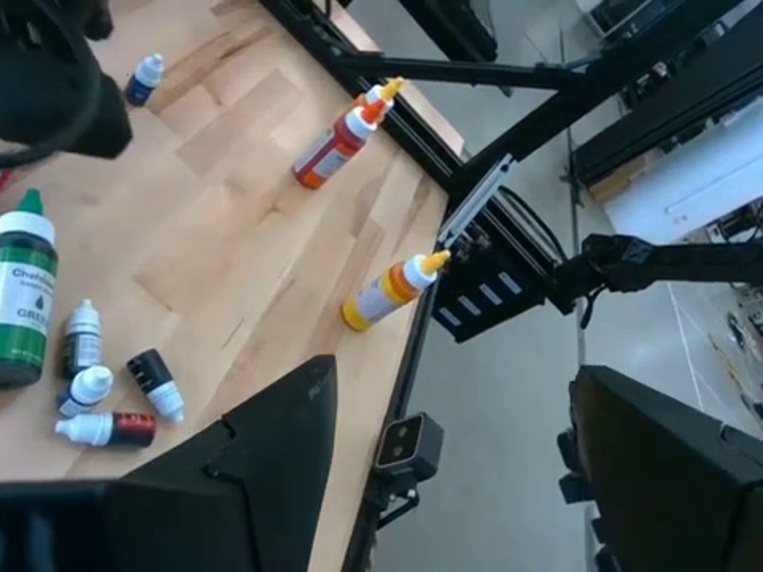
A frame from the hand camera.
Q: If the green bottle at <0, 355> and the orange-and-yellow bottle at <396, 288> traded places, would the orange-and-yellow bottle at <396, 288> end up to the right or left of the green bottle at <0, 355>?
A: Left
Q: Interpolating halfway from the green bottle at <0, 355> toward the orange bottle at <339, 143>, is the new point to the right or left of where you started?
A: Right
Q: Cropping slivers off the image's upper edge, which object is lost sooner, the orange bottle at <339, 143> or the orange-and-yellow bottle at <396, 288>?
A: The orange bottle
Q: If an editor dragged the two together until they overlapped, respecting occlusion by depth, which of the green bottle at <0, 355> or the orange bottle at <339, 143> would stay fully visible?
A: The green bottle
